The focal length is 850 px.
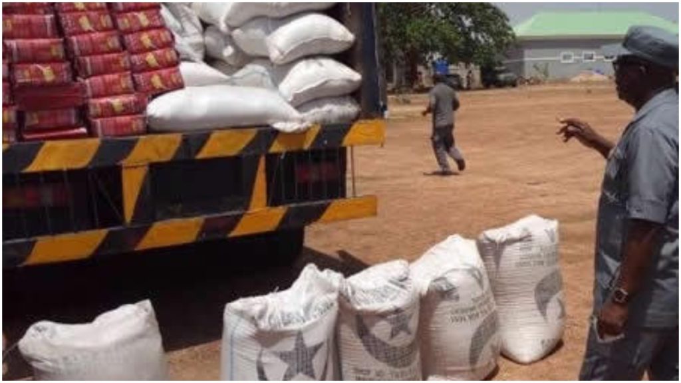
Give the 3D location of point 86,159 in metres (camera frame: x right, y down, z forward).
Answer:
(-1.08, -0.13, 3.59)

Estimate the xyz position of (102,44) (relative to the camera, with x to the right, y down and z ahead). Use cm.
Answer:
(-109, -67, 388)

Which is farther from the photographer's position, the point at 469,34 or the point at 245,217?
the point at 469,34

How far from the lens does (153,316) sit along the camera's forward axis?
3150mm

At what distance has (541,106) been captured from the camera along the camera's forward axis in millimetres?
24609

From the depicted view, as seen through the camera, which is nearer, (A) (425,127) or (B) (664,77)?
(B) (664,77)

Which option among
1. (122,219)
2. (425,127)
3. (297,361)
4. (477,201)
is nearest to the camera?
(297,361)

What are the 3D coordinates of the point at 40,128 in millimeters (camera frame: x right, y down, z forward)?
(-1284, -269, 3629)

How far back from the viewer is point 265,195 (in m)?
4.10

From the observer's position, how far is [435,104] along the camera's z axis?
1056cm

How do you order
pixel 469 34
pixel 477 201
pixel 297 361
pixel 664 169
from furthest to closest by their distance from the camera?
1. pixel 469 34
2. pixel 477 201
3. pixel 297 361
4. pixel 664 169

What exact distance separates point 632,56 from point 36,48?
8.10ft

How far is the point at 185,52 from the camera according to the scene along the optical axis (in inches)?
182

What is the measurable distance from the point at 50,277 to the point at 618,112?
17.8 m

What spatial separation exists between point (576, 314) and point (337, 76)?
1779mm

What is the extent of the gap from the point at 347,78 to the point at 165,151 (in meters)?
1.11

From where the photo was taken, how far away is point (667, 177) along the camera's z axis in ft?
7.73

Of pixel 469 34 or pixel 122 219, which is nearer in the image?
pixel 122 219

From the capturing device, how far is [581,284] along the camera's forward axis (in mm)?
5016

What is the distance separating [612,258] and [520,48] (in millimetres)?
53252

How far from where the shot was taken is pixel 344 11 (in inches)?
180

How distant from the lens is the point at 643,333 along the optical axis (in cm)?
255

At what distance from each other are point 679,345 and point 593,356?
259mm
